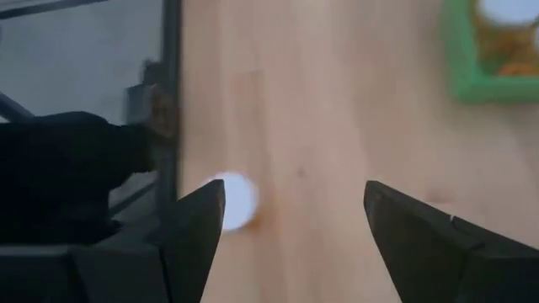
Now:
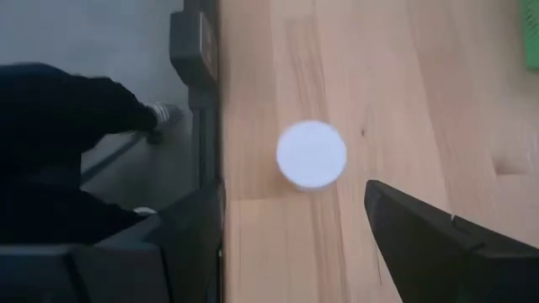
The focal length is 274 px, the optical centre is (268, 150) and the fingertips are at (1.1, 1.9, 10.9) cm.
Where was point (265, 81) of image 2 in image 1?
[217, 132]
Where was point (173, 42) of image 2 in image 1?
[128, 111]
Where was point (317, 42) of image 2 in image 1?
[261, 95]
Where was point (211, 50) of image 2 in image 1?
[167, 111]
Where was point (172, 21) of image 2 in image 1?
[128, 94]
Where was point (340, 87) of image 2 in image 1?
[281, 134]
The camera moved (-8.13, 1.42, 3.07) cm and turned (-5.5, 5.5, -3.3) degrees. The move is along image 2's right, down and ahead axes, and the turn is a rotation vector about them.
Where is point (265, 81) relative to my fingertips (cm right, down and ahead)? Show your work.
Same point in image 1: (217, 132)
Lens distortion: small
With the camera's turn undone = (217, 132) rotated by (5.5, -5.5, 3.3) degrees = (190, 101)
Shift in x = 190 − 265 = -75 px
Pixels from centre = 190 − 268 = -78 px
Depth = (focal length × move right − pixels from centre × move ahead) / shift = (274 × (-8.13) − (-78) × 3.07) / (-75) = (-2227.62 − (-239.46)) / (-75) = -1988.16 / (-75) = 26.5 cm
Right of the camera = (x − centre x) × depth / focal length = (265 − 268) × 26.5 / 274 = -0.3 cm
Down from the camera = (y − centre y) × depth / focal length = (81 − 150) × 26.5 / 274 = -6.7 cm
Offset = (right, down, depth) − fingertips = (-0.3, -6.7, 26.5) − (1.1, 1.9, 10.9) = (-1.4, -8.6, 15.6) cm
Would the fingertips close on that exact spot? no
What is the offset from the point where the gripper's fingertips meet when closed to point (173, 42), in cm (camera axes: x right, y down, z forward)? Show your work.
Same point in image 1: (128, 111)
Lens distortion: small
With the camera's turn undone = (128, 111) rotated by (5.5, -5.5, 3.3) degrees = (93, 71)
Shift in x = 93 − 173 = -80 px
Pixels from centre = 93 − 268 = -175 px
Depth = (focal length × move right − pixels from centre × move ahead) / shift = (274 × (-8.13) − (-175) × 3.07) / (-80) = (-2227.62 − (-537.25)) / (-80) = -1690.37 / (-80) = 21.1 cm
Right of the camera = (x − centre x) × depth / focal length = (173 − 268) × 21.1 / 274 = -7.3 cm
Down from the camera = (y − centre y) × depth / focal length = (42 − 150) × 21.1 / 274 = -8.3 cm
Offset = (right, down, depth) − fingertips = (-7.3, -8.3, 21.1) − (1.1, 1.9, 10.9) = (-8.4, -10.2, 10.2) cm
Would the fingertips close on that exact spot? no
